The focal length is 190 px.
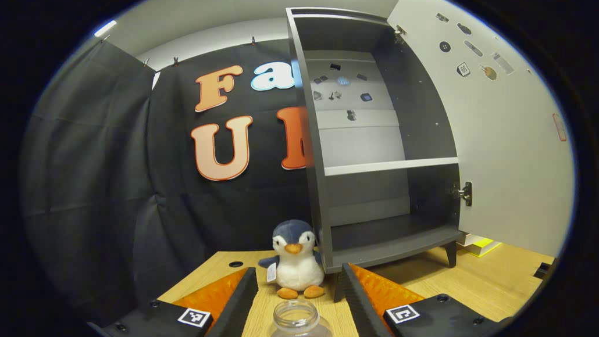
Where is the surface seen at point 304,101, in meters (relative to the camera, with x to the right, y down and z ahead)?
(0.010, -0.158, 0.371)

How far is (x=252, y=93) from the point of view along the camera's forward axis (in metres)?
0.875

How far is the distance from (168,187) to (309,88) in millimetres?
870

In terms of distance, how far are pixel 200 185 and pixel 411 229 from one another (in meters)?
0.890

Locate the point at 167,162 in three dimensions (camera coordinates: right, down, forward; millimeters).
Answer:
(-690, -52, 813)

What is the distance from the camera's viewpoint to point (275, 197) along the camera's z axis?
31.28 inches

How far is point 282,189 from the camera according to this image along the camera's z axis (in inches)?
31.26

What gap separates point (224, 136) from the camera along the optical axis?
0.838 meters

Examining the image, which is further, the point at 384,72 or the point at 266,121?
the point at 266,121

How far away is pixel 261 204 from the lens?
79.9cm

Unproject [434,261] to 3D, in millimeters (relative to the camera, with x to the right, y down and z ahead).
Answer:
(423, 310, 396)

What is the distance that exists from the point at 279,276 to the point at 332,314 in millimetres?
176

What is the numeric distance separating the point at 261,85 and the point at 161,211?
0.895 metres

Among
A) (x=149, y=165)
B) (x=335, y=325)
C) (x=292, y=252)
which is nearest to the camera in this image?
(x=335, y=325)

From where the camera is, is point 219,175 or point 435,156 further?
point 219,175

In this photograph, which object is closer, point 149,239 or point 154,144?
point 149,239

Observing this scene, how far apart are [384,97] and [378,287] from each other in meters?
0.770

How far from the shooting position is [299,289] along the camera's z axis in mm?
393

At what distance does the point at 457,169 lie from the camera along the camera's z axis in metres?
0.343

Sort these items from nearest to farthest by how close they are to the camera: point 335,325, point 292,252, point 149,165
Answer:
point 335,325 < point 292,252 < point 149,165

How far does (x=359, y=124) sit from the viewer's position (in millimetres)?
644

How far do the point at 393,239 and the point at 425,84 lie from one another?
51.7cm

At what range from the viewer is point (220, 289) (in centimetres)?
9.2
